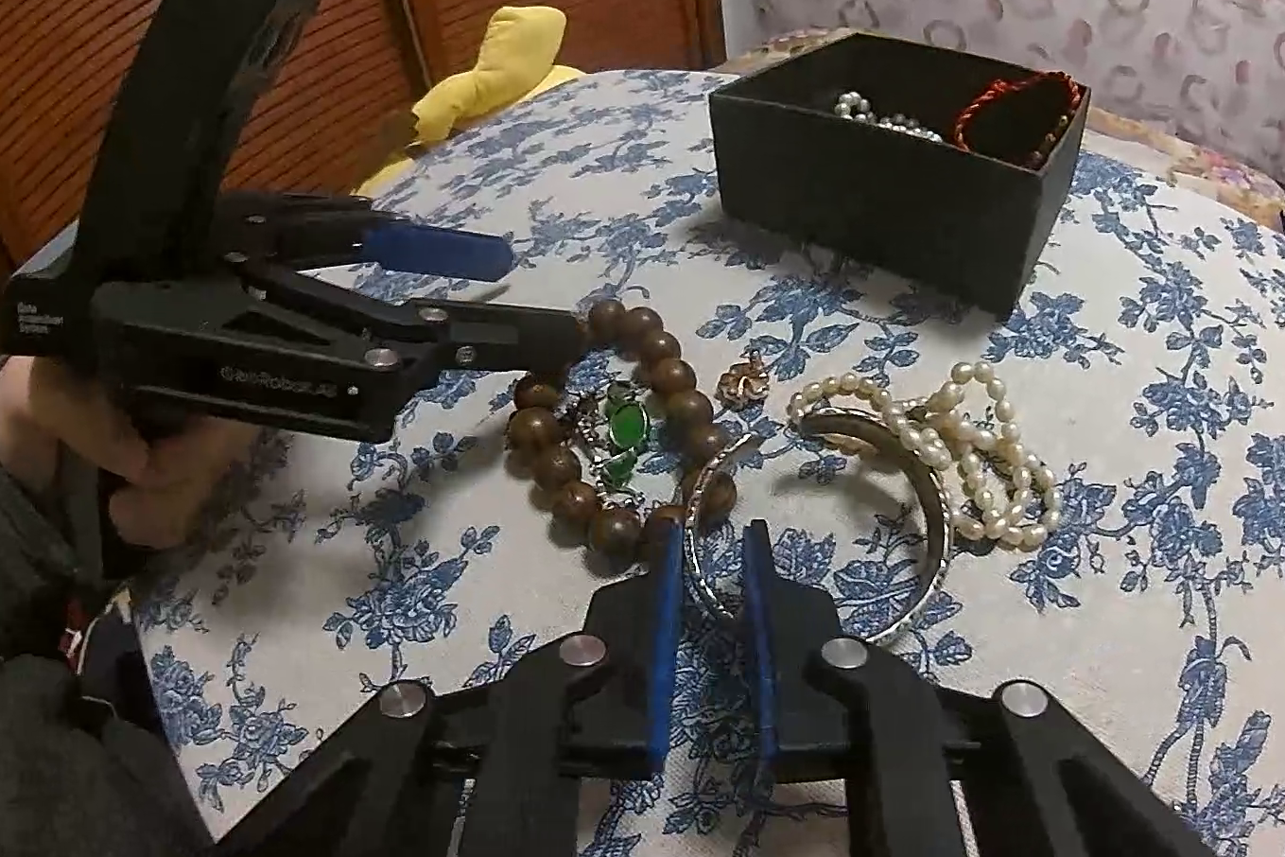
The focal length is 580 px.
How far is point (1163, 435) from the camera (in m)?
0.142
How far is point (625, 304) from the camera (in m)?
0.211
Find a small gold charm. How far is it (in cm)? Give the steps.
Pixel: (741, 384)
Edges: (722, 408), (766, 364)
Size in the image = sqrt((766 - 722)^2 + (408 - 364)^2) = 62 px
Real size: about 2.0 cm
Distance from the camera = focal length * real size / size in the image = 580 * 2.0 / 62 = 18.7 cm
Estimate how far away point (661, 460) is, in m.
0.161
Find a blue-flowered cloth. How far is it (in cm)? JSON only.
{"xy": [1189, 609], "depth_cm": 10.6}
